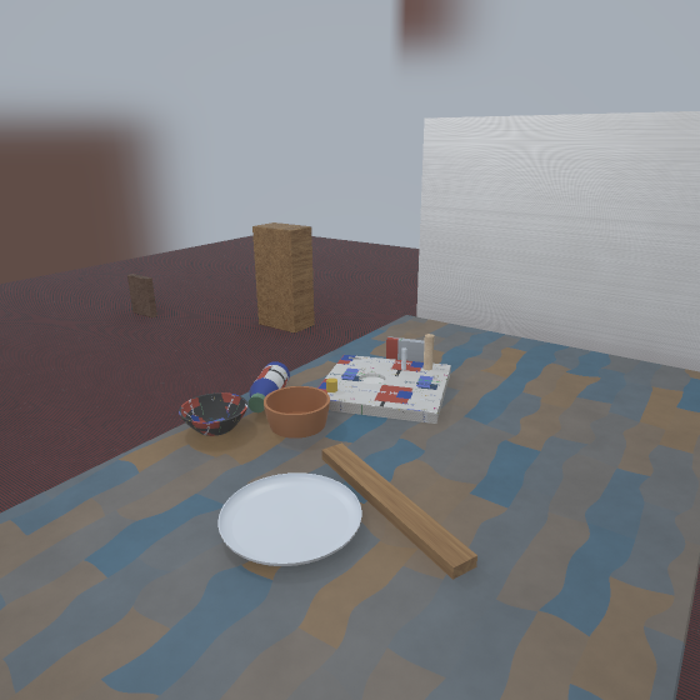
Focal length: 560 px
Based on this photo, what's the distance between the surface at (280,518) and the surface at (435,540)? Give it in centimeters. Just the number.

19.1

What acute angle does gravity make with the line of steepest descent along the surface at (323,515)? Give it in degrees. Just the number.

90

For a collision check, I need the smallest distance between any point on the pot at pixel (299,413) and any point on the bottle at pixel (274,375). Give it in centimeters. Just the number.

0.7

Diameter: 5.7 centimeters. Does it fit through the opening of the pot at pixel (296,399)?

yes

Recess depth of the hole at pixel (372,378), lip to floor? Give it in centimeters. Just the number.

0.7

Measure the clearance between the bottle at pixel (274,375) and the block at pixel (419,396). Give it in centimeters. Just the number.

5.5

